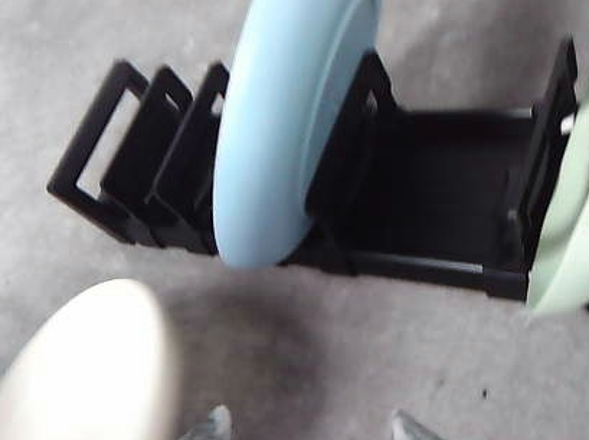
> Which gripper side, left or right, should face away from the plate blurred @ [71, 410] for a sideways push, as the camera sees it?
right
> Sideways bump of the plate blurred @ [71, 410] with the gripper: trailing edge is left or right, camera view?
right
